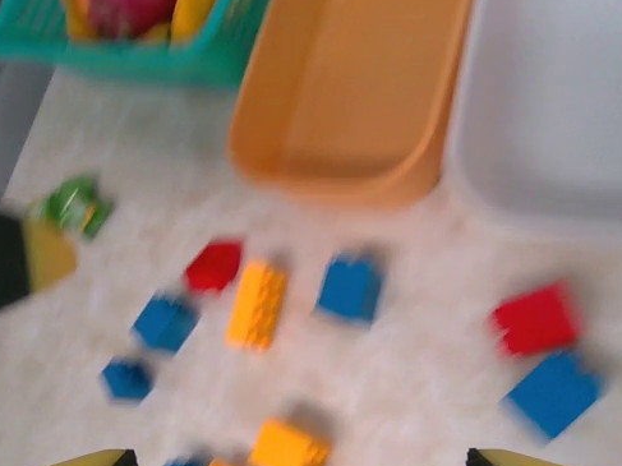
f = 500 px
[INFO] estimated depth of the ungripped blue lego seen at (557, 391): 26 centimeters
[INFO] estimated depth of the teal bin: 56 centimeters
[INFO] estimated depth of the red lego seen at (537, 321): 28 centimeters
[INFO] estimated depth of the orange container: 42 centimeters
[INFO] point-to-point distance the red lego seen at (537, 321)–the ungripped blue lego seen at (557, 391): 4 centimeters
